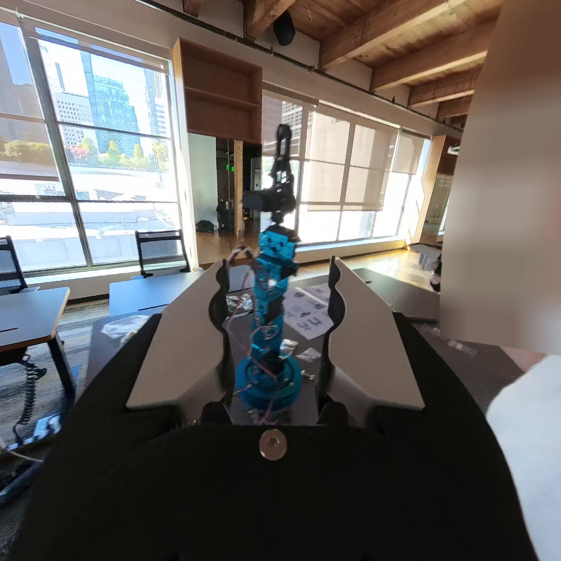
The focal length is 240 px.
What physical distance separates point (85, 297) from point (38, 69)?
236.1cm

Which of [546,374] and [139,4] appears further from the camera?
[139,4]

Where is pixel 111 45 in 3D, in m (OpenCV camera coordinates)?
(-1.710, -2.377, 2.378)

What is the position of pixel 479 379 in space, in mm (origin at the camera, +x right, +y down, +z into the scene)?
(460, 229, 543)

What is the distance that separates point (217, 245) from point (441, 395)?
3.36 meters

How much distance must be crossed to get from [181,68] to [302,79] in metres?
1.86

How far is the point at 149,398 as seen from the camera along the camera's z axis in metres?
0.06

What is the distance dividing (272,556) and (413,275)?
5.16 meters

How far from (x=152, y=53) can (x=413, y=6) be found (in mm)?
2767

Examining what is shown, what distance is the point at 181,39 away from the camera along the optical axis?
234.3 cm

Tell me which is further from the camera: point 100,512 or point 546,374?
point 546,374

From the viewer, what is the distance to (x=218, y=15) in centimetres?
268.4

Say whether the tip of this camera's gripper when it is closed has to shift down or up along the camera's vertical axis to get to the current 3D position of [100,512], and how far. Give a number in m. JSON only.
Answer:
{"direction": "down", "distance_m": 0.055}

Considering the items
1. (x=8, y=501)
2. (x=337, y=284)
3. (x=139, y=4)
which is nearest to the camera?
(x=337, y=284)

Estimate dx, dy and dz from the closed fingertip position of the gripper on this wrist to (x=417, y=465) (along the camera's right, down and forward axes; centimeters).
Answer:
(2.8, 5.1, -10.6)

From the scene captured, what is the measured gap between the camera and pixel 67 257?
292.3 centimetres

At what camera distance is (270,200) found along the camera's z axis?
28.3 cm

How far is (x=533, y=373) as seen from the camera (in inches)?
9.13

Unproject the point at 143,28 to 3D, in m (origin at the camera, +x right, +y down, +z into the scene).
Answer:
(-1.388, -2.553, 2.387)

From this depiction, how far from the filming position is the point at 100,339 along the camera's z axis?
1.977 feet

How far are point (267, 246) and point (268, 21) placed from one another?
3.63 meters

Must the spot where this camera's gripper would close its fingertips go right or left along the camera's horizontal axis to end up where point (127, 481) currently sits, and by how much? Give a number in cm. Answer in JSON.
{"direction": "left", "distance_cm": 2.9}

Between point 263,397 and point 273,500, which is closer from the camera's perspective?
point 273,500

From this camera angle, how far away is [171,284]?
6.349ft

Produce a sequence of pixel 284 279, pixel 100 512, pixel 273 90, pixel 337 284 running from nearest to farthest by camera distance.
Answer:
pixel 100 512 → pixel 337 284 → pixel 284 279 → pixel 273 90

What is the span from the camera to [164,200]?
3.30m

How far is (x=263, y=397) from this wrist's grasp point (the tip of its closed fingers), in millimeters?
305
